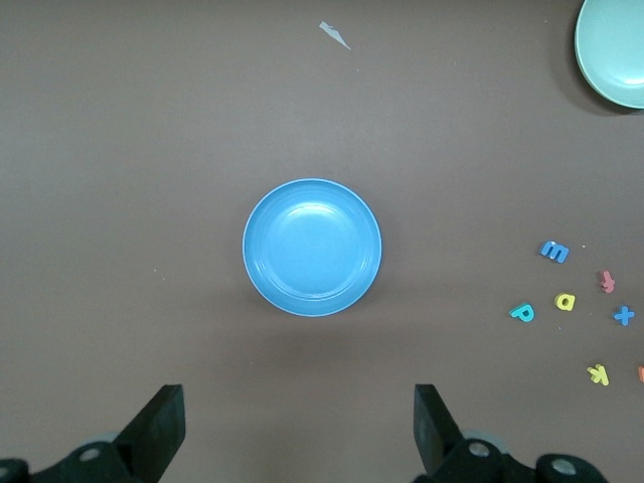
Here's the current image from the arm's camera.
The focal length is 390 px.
What depth does the camera see the point at (61, 255) at? (in centimeters)
58.4
Find the distance between the point at (238, 249) and the camera. (in centimeters)
58.1
Range to the point at (449, 464)? (in centimeters)
10.1
Estimate how far from the lens the point at (70, 86) is. (in centimeters)
55.5
Between the point at (449, 464) and the point at (566, 229), what's the distance? (in centimeters)
57.9
